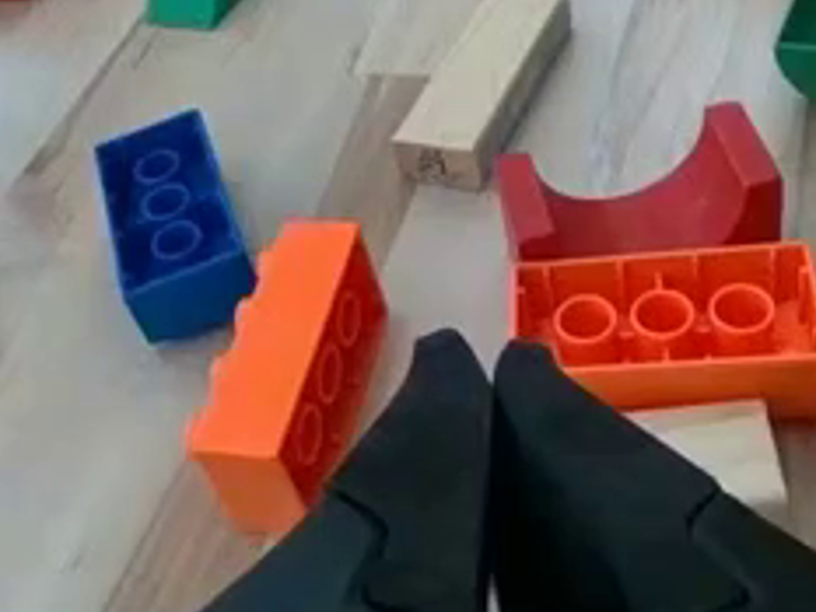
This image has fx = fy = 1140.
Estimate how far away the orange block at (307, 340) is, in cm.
24.9
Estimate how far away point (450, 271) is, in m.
0.288
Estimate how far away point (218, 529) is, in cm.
24.7
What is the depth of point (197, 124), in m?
0.318
